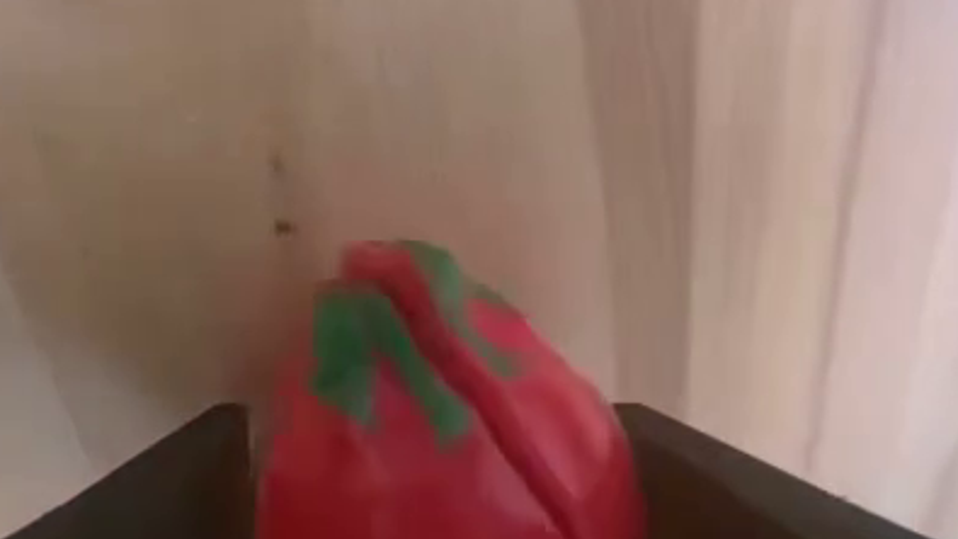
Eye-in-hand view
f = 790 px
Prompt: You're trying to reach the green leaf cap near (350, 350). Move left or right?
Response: left

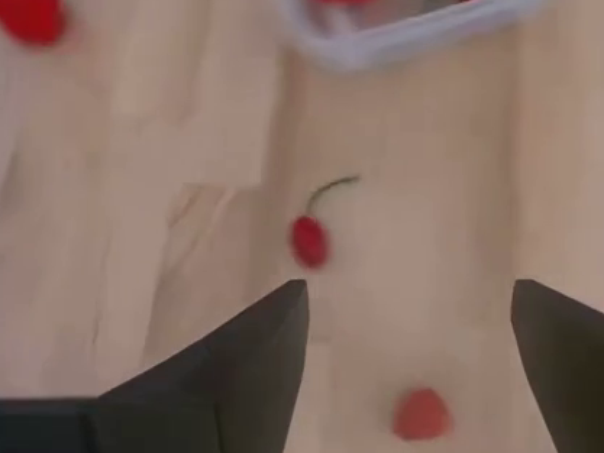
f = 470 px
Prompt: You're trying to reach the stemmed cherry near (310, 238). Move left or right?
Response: left

